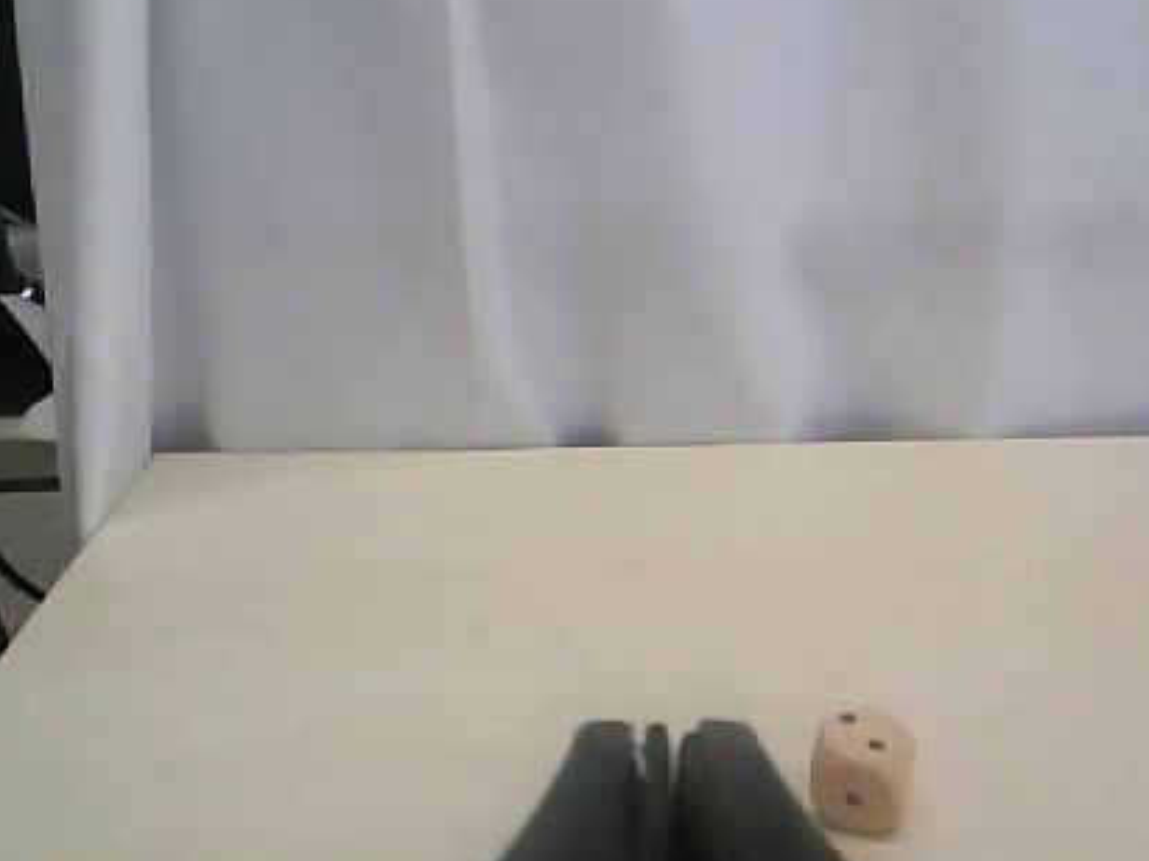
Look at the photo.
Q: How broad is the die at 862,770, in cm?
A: 2.9 centimeters
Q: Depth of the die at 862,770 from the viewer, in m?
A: 0.423 meters
